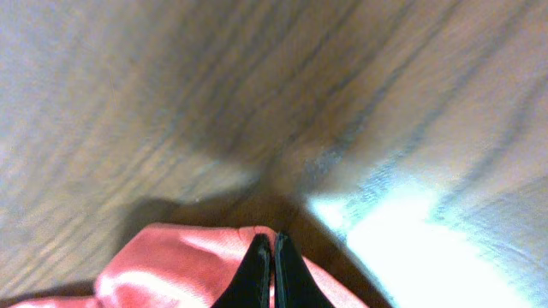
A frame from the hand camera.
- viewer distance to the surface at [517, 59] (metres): 0.085
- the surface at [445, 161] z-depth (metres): 0.097
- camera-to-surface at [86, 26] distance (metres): 0.111
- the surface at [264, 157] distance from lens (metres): 0.111
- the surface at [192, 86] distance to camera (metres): 0.109
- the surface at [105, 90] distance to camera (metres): 0.117
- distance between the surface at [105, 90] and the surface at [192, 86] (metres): 0.040
